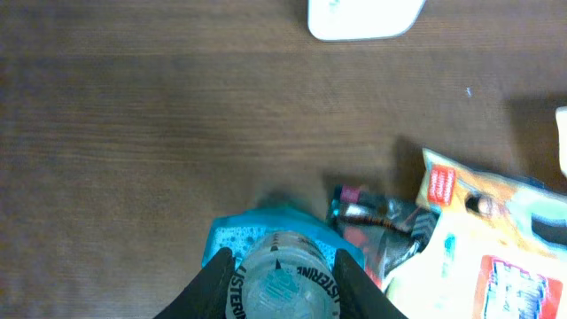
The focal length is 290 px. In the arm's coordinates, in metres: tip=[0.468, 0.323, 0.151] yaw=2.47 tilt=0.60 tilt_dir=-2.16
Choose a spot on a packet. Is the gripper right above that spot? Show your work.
Packet: pixel (381, 222)
Where the gripper would land: (280, 264)
Error right in the picture: about 0.073 m
Error up in the picture: about 0.007 m
Picture right, in the arm's axes = (cos(yaw), sin(yaw)) = (cos(2.47), sin(2.47)) = (-0.783, 0.622)
Picture up, in the arm's axes = (-sin(yaw), cos(yaw)) = (-0.622, -0.783)
Move = error right * picture right + error up * picture up = 0.073 * (-0.783, 0.622) + 0.007 * (-0.622, -0.783) = (-0.062, 0.040) m
Target = tip + move = (0.468, 0.323) + (-0.062, 0.040) = (0.406, 0.363) m
Distance to move = sqrt((-0.062)^2 + 0.040^2) = 0.074 m
Lined up (within 0.02 m)? 0.074 >= 0.02, so no
